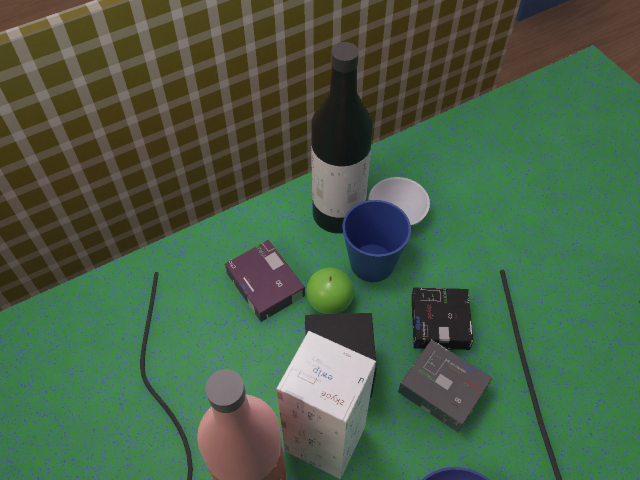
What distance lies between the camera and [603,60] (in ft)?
3.889

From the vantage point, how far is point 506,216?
100.6cm

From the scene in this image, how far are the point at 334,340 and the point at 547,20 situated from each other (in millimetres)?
1976

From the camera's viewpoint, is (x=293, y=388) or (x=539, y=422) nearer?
(x=293, y=388)

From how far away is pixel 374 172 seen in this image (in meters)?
1.050

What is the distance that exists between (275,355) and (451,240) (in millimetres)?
300

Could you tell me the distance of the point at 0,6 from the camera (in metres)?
2.433

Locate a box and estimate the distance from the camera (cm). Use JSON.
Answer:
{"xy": [324, 403], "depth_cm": 64.4}

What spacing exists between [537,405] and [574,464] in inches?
3.02

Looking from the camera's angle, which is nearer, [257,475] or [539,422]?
[257,475]

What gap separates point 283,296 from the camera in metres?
0.904

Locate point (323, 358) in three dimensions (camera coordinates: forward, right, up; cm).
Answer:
(66.9, 0.3, -11.4)

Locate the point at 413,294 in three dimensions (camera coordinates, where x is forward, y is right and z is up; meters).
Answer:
(0.908, 0.122, -0.071)

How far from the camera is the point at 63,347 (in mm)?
892

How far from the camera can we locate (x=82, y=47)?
0.916 m

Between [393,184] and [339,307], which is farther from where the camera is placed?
[393,184]

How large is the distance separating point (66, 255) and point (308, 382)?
0.710 meters

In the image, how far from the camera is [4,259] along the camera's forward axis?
1.138 metres
